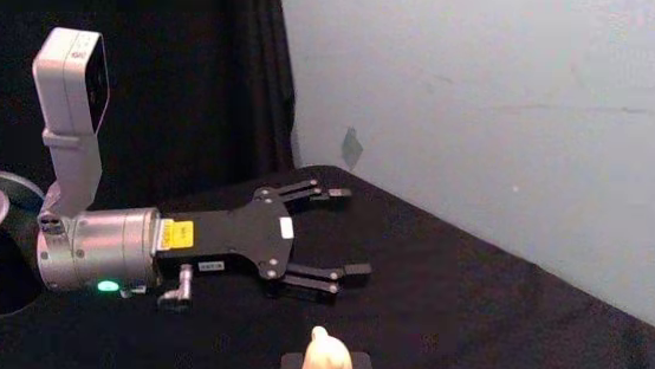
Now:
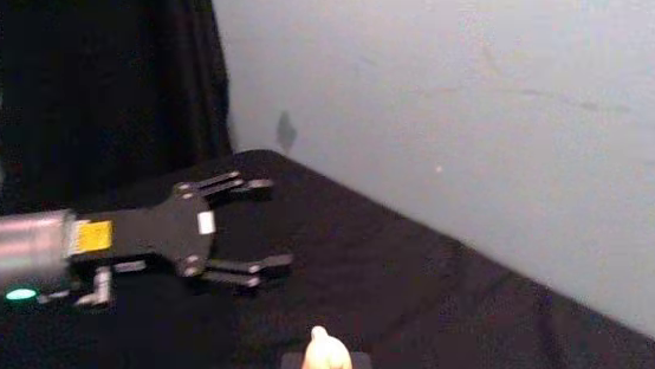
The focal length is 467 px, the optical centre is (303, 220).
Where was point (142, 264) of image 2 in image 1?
[222, 264]
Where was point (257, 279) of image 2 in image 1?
[336, 287]
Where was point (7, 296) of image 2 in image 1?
[98, 287]
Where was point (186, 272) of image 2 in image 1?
[267, 274]
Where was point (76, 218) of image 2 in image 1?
[161, 216]
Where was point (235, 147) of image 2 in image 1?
[298, 162]
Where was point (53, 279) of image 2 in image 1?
[139, 274]
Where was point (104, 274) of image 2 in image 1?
[187, 272]
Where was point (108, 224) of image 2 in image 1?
[192, 223]
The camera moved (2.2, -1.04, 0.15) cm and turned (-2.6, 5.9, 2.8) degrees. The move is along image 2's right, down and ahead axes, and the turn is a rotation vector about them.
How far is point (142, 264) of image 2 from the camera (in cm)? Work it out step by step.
Match in image 1: (222, 264)
Lens distortion: small
With the camera's turn undone = (222, 264) rotated by (2.6, -5.9, -2.8) degrees = (174, 249)
Parallax in x = 174 − 142 = 32 px
Pixels from centre = 174 − 303 = -129 px
Depth = (focal length × move right − pixels from centre × move ahead) / parallax = (467 × 2.2 − (-129) × 0.15) / 32 = (1027.4 − (-19.35)) / 32 = 1046.75 / 32 = 32.7 cm
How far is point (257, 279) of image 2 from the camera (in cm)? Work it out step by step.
Match in image 1: (336, 287)
Lens distortion: small
With the camera's turn undone = (336, 287) rotated by (2.6, -5.9, -2.8) degrees = (291, 265)
Parallax in x = 291 − 257 = 34 px
Pixels from centre = 291 − 303 = -12 px
Depth = (focal length × move right − pixels from centre × move ahead) / parallax = (467 × 2.2 − (-12) × 0.15) / 34 = (1027.4 − (-1.8)) / 34 = 1029.2 / 34 = 30.3 cm
